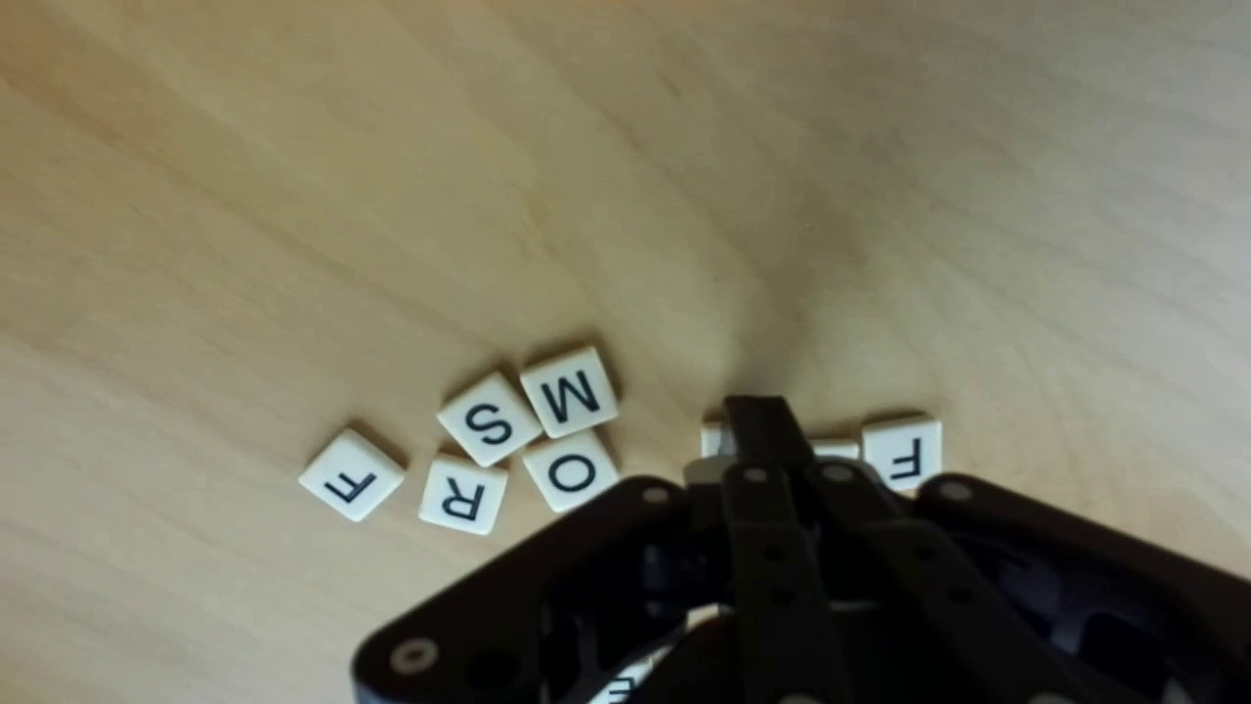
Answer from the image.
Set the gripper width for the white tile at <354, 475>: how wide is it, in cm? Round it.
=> about 2 centimeters
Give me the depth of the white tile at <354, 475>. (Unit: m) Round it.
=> about 0.17 meters
